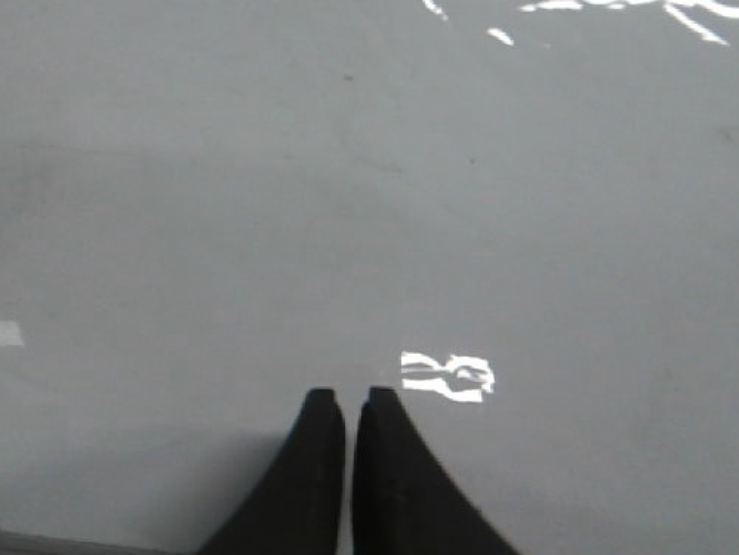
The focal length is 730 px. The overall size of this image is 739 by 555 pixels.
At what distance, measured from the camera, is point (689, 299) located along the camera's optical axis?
14.3 centimetres

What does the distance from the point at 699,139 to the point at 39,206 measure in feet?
0.42

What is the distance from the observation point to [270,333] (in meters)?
0.14

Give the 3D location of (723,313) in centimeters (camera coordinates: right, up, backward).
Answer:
(6.8, -0.7, -14.3)

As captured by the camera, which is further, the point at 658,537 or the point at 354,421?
the point at 658,537

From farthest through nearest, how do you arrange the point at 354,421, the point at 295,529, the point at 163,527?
the point at 163,527, the point at 354,421, the point at 295,529

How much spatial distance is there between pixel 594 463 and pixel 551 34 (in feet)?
0.27

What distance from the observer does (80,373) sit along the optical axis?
0.438 feet

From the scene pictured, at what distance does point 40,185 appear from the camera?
13.5 centimetres

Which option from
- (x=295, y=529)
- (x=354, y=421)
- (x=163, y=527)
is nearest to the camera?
(x=295, y=529)

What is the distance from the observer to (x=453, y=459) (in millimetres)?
138

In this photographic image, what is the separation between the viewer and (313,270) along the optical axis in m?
0.14

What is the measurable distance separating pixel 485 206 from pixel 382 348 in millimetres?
34

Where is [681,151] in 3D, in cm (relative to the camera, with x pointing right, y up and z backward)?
(6.1, 2.5, -14.5)

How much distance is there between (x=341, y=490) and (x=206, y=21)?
96mm

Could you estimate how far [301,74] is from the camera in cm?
14.0

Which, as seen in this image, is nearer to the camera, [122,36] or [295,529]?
[295,529]

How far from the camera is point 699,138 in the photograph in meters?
0.14

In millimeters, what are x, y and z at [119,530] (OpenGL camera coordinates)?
(-44, -45, -132)

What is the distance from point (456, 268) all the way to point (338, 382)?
0.102 feet

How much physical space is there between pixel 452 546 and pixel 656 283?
0.284ft

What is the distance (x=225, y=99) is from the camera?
13.9 cm

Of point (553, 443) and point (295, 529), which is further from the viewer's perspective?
point (553, 443)
